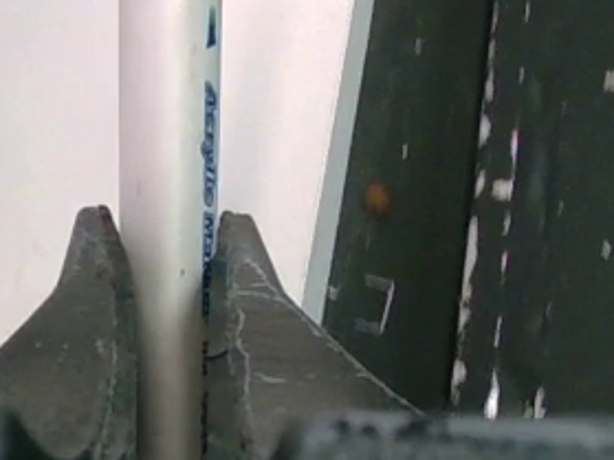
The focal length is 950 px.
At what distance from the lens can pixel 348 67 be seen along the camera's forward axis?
274mm

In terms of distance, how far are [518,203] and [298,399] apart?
0.553ft

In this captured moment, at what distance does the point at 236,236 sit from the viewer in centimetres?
13.1

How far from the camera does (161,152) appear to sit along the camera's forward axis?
0.113 meters

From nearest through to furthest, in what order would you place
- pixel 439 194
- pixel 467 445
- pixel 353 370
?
1. pixel 467 445
2. pixel 353 370
3. pixel 439 194

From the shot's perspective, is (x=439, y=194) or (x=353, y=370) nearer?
(x=353, y=370)

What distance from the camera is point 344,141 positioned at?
10.60 inches

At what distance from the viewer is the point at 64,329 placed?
96 millimetres

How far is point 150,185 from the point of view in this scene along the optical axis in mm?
114

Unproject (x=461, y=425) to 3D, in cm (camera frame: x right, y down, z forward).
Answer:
(0.5, 0.7, 3.6)

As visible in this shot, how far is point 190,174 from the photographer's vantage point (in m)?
0.114

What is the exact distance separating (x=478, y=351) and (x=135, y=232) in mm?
133

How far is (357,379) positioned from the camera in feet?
0.283

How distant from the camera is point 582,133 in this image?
0.241 meters

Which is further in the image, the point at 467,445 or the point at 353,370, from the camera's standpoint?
the point at 353,370

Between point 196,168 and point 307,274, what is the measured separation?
0.141 metres

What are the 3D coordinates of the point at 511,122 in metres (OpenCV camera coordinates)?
(0.051, -0.028, 0.247)

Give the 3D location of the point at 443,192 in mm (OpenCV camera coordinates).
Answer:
(37, -11, 267)

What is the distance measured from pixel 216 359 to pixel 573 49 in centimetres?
18.4

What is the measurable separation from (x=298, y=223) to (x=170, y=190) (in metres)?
0.146

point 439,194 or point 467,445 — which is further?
point 439,194

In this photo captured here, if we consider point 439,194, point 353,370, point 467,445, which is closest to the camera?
point 467,445

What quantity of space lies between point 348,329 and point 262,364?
172 mm
